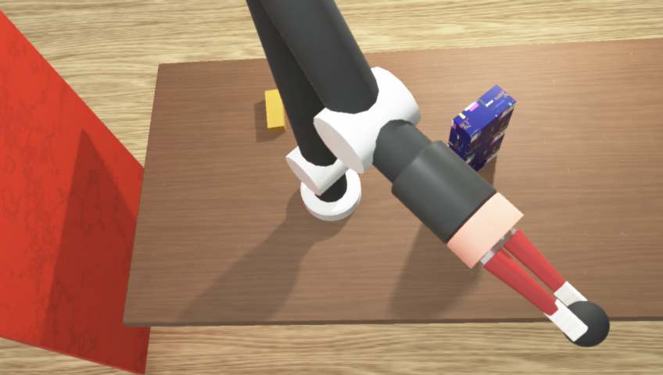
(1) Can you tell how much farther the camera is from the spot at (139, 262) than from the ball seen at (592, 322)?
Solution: 47.7 centimetres.
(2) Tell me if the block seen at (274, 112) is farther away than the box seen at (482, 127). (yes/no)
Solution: Yes.
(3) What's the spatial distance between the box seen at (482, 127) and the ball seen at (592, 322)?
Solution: 37.9 centimetres.
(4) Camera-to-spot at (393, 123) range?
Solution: 59.9 centimetres.
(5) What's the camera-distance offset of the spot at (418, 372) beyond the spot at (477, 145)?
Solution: 64.6 centimetres.
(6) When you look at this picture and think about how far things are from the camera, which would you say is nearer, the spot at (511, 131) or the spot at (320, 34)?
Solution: The spot at (320, 34).
